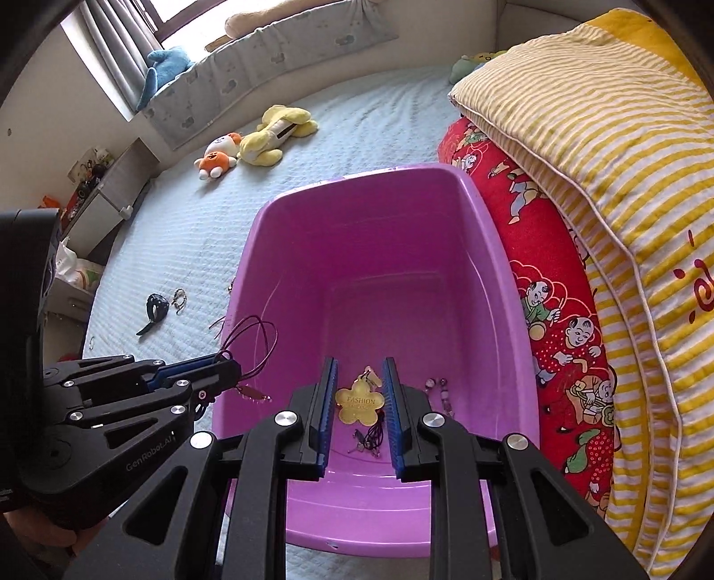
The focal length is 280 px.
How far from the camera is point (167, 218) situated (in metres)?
0.758

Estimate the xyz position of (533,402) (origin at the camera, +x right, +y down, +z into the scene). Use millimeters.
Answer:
(117, 66, 149)

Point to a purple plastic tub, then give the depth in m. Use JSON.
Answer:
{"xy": [383, 232], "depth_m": 0.353}

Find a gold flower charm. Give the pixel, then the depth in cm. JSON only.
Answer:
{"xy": [361, 403], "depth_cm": 11.5}

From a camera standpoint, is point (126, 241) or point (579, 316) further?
point (126, 241)

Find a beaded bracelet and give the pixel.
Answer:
(439, 392)

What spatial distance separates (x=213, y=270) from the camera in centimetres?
55.6

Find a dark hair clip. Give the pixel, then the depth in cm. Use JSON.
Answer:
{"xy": [155, 310], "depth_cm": 55.3}

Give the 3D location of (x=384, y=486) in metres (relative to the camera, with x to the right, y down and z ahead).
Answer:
(0.033, 0.234, 0.296)

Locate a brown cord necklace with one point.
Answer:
[250,334]

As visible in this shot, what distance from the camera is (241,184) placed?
686 mm

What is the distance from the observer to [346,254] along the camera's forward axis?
1.285 ft

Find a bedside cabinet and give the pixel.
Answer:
[107, 196]

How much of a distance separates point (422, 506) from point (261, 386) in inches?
7.87

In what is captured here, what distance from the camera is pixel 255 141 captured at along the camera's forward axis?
0.627 metres

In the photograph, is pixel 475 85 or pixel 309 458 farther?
pixel 475 85

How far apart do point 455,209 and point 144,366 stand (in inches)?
12.57

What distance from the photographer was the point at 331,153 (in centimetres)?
63.5

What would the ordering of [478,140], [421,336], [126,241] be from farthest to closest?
[126,241]
[421,336]
[478,140]

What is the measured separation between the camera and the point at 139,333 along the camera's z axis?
0.536 meters

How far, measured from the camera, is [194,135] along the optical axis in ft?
3.082

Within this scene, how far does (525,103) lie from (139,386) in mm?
342

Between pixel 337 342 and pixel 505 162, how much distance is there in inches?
12.99
